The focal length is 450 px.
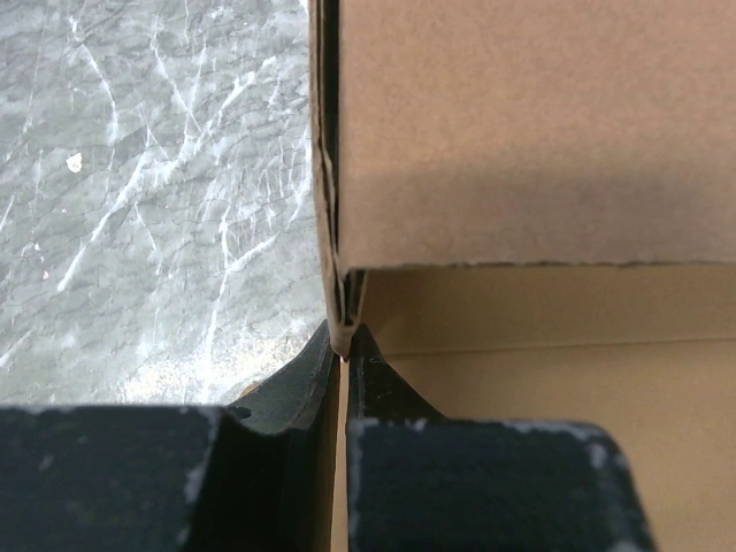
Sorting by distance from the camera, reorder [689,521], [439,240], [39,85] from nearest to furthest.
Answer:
[439,240] < [689,521] < [39,85]

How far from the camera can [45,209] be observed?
0.23m

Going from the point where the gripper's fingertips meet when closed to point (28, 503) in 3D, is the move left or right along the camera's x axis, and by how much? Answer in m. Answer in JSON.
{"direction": "left", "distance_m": 0.017}

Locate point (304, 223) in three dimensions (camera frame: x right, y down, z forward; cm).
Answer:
(-3.3, -2.9, 23.6)

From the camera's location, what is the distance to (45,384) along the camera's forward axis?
213 millimetres

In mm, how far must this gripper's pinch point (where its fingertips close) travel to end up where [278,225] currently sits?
104

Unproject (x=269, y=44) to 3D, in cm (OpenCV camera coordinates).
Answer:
(-5.6, -13.5, 25.7)

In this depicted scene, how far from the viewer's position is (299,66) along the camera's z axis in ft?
0.84

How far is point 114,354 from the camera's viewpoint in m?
0.22

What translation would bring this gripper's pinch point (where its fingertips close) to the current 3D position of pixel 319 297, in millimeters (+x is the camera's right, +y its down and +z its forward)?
(-18, -8, 78)

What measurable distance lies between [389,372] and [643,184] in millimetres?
61

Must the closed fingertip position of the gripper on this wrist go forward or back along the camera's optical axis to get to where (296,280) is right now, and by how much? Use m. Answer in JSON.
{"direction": "forward", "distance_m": 0.080}

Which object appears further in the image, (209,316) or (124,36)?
(124,36)

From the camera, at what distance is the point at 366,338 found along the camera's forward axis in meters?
0.13

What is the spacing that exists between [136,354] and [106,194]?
0.282ft

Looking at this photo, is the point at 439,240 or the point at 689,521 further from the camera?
the point at 689,521

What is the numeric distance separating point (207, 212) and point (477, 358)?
158 mm

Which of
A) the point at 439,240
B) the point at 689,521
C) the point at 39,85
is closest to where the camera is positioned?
the point at 439,240

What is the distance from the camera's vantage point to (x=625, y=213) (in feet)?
0.24

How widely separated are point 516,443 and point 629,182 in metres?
0.06

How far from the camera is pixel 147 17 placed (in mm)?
257

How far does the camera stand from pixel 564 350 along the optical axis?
0.23 m

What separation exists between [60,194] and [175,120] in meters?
0.07

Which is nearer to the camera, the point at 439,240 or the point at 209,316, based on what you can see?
the point at 439,240

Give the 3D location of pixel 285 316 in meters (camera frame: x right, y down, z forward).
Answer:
(-0.040, 0.019, 0.225)

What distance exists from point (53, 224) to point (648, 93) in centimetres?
25.9

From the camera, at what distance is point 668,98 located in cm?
7.5
